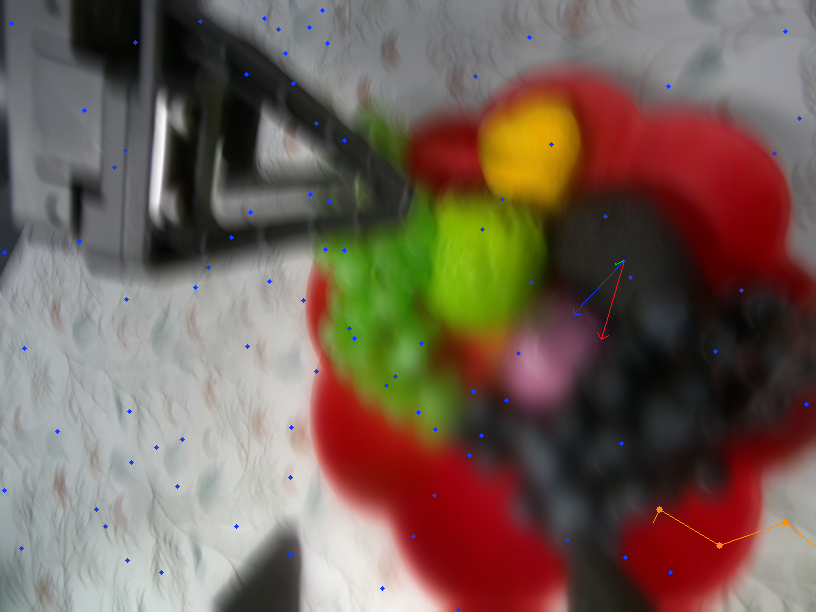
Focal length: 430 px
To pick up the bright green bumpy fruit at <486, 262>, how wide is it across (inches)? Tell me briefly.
roughly 2.3 in
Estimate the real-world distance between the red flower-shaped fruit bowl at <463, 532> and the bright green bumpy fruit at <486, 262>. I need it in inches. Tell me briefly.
About 5.2 in.
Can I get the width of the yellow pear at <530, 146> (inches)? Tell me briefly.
Around 1.9 in, I'd say.
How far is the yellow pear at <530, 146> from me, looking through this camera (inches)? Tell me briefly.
Depth: 8.3 in.
